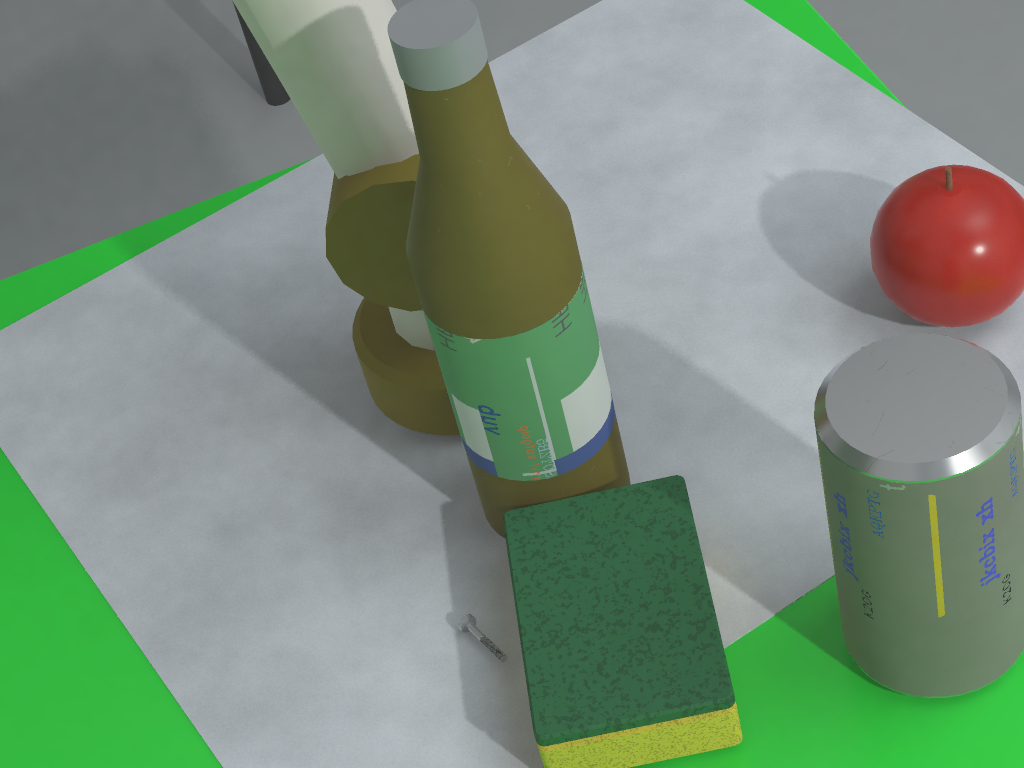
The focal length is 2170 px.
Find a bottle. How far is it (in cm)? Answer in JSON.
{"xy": [500, 279], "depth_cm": 74.7}
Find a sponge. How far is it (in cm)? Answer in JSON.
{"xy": [619, 628], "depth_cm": 77.4}
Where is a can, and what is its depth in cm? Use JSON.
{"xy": [925, 511], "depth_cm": 68.9}
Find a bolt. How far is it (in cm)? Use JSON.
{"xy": [470, 626], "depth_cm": 81.9}
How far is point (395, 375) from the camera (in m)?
0.882
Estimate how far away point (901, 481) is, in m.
0.681
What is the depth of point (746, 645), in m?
0.795
